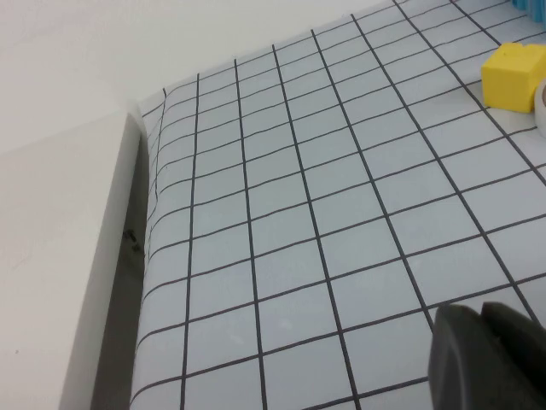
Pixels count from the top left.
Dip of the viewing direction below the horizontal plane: 38°
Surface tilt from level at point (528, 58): 3°
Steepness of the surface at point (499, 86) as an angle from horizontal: 87°
